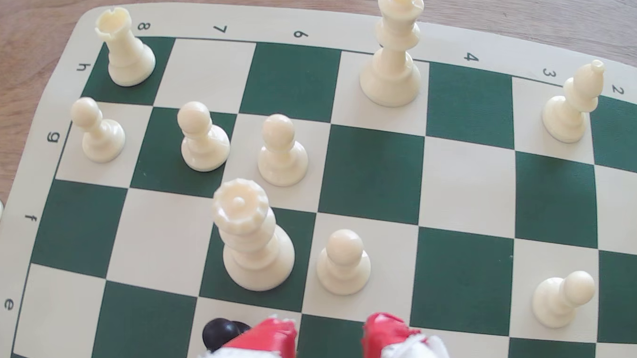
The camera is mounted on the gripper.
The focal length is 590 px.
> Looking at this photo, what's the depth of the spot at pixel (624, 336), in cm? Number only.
19.1
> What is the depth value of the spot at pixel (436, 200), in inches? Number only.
8.5
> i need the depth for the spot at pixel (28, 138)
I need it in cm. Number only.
23.2
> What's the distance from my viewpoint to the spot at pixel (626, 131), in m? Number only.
0.228
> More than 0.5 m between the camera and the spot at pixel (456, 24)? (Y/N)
N
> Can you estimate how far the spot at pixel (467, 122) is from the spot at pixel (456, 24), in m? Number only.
0.054
